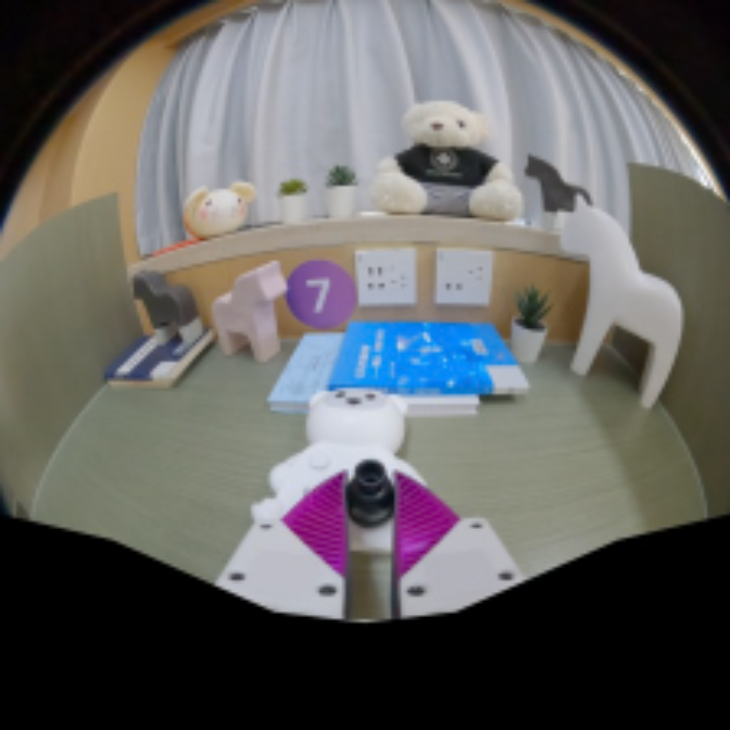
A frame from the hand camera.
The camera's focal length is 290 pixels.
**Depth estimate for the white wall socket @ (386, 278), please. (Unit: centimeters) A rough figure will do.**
41cm.

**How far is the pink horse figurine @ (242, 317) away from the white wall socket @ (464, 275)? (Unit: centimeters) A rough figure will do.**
33cm.

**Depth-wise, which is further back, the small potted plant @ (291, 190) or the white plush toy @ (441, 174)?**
The small potted plant.

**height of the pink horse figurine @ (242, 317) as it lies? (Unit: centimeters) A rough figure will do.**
14cm.

